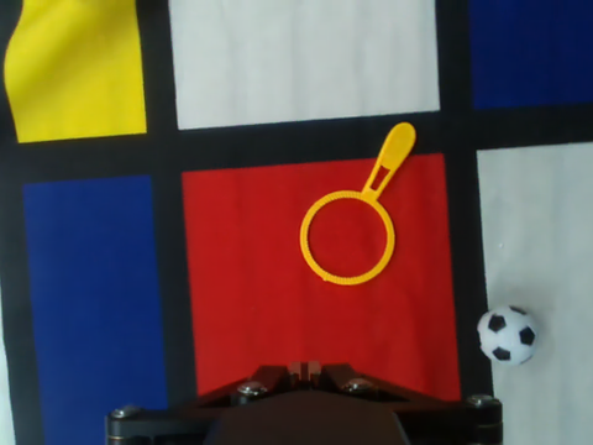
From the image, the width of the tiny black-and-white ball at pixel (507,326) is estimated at 3.3 centimetres.
